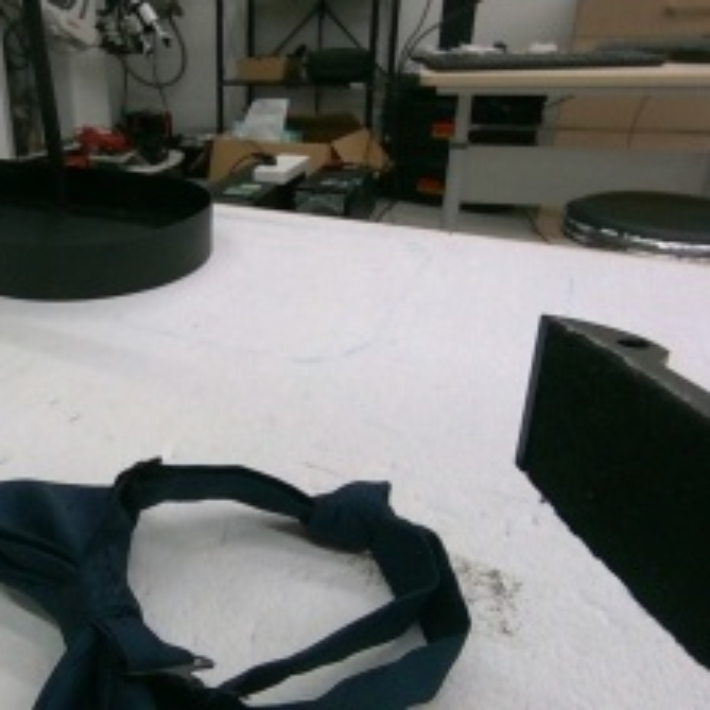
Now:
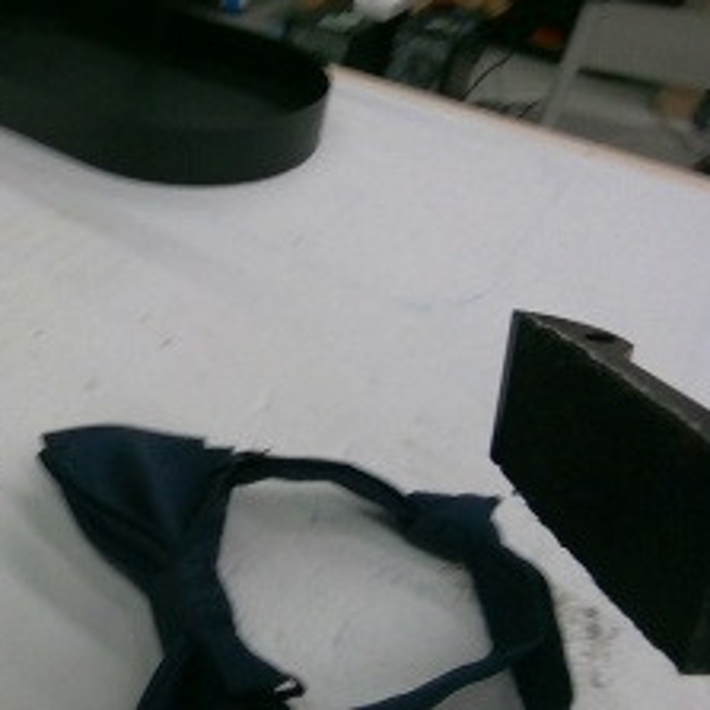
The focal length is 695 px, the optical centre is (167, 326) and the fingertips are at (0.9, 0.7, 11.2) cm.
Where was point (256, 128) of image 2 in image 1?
[152, 237]
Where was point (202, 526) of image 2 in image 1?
[105, 536]
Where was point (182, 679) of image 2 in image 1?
[83, 668]
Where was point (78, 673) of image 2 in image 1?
out of view
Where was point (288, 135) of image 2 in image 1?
[182, 243]
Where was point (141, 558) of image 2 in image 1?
[45, 579]
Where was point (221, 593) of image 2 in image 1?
[125, 591]
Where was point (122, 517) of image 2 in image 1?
[26, 542]
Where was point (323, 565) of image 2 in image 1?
[235, 575]
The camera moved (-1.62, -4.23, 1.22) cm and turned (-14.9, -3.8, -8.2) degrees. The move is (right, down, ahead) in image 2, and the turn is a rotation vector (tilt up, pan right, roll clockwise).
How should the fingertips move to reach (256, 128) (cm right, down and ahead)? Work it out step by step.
Same point in image 1: (152, 237)
Lens distortion: small
With the camera's turn undone = (152, 237) rotated by (14.9, 3.8, 8.2) degrees = (226, 45)
Parallax in y = 45 - 128 = -83 px
Pixels from centre = 45 - 326 = -281 px
Depth = (focal length × move down - pixels from centre × move ahead) / parallax = (695 × (-4.23) - (-281) × 1.22) / (-83) = (-2939.85 - (-342.82)) / (-83) = -2597.03 / (-83) = 31.3 cm
Right of the camera = (x - centre x) × depth / focal length = (256 - 167) × 31.3 / 695 = 4.0 cm
Down from the camera = (y - centre y) × depth / focal length = (128 - 326) × 31.3 / 695 = -8.9 cm
Offset = (right, down, depth) - fingertips = (4.0, -8.9, 31.3) - (0.9, 0.7, 11.2) = (3.1, -9.6, 20.1) cm
Between the fingers? no
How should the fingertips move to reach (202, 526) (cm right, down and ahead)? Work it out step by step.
Same point in image 1: (105, 536)
Lens distortion: small
With the camera's turn undone = (105, 536) rotated by (14.9, 3.8, 8.2) degrees = (138, 342)
Parallax in y = 342 - 526 = -184 px
Pixels from centre = 342 - 326 = 16 px
Depth = (focal length × move down - pixels from centre × move ahead) / parallax = (695 × (-4.23) - 16 × 1.22) / (-184) = (-2939.85 - 19.52) / (-184) = -2959.37 / (-184) = 16.1 cm
Right of the camera = (x - centre x) × depth / focal length = (202 - 167) × 16.1 / 695 = 0.8 cm
Down from the camera = (y - centre y) × depth / focal length = (526 - 326) × 16.1 / 695 = 4.6 cm
Offset = (right, down, depth) - fingertips = (0.8, 4.6, 16.1) - (0.9, 0.7, 11.2) = (-0.1, 3.9, 4.9) cm
Between the fingers? no
